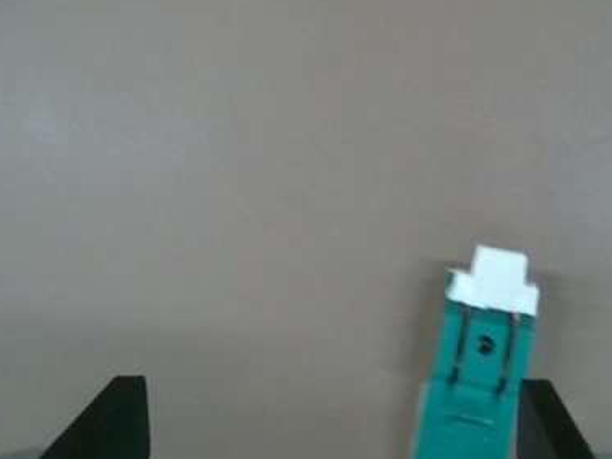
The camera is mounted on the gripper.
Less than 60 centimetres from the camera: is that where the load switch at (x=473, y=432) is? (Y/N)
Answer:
Y.
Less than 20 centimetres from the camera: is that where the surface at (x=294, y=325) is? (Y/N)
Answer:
N.
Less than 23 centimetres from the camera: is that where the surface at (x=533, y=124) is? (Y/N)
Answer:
N.
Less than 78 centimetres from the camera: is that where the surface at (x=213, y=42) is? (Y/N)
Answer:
Y.
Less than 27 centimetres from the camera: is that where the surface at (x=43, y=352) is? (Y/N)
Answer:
N.
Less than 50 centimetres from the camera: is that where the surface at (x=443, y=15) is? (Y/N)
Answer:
Y.
